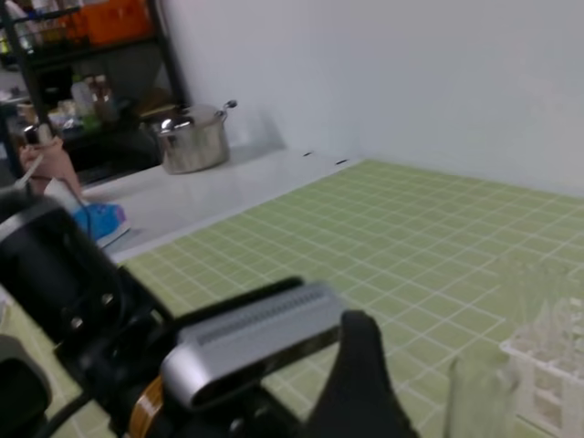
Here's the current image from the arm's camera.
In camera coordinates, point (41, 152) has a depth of 131.3 cm.
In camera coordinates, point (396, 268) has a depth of 76.3 cm.
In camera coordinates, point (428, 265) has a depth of 75.6 cm.
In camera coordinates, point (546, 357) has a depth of 44.9 cm.
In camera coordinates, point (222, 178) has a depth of 133.3 cm.
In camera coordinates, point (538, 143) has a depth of 90.0 cm.
